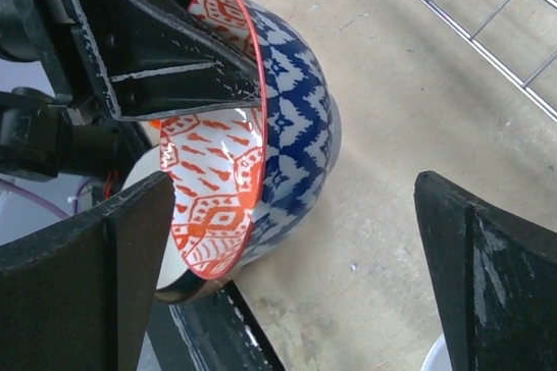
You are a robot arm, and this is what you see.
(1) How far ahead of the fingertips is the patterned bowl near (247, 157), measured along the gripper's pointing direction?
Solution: 4.7 cm in the pointing direction.
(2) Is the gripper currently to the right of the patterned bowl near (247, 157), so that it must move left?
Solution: Yep.
